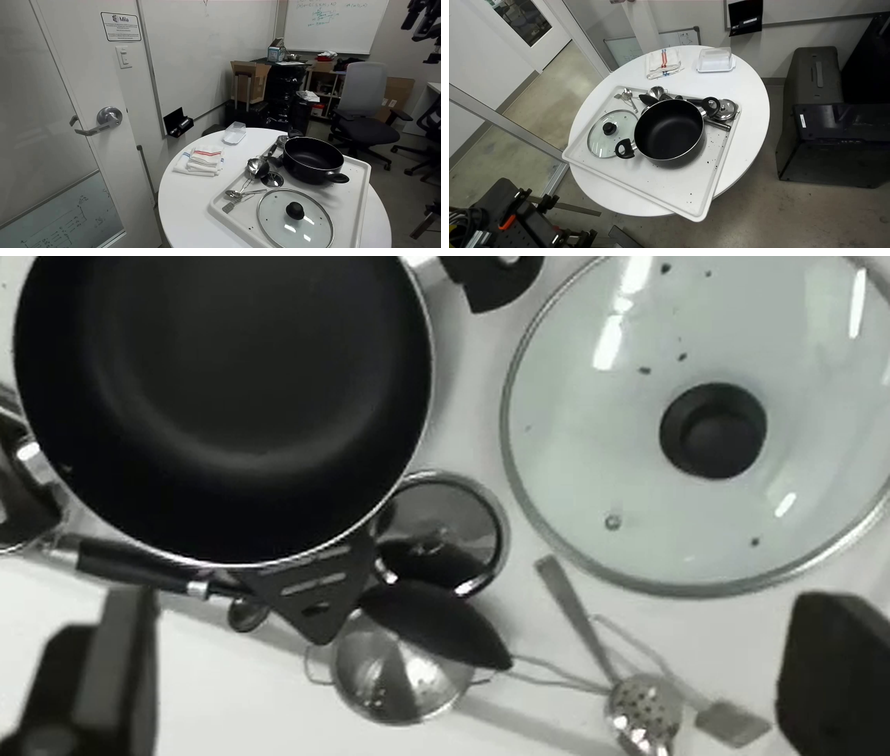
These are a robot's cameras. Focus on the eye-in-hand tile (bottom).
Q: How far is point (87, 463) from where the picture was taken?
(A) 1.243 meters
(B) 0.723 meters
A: B
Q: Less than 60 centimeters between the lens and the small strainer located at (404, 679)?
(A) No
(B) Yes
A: A
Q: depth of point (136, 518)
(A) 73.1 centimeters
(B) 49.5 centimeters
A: A
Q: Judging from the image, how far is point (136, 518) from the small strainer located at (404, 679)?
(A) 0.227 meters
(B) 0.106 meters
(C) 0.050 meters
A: A
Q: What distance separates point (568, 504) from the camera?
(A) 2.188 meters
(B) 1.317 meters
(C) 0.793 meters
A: C
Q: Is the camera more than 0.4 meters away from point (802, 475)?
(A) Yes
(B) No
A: A
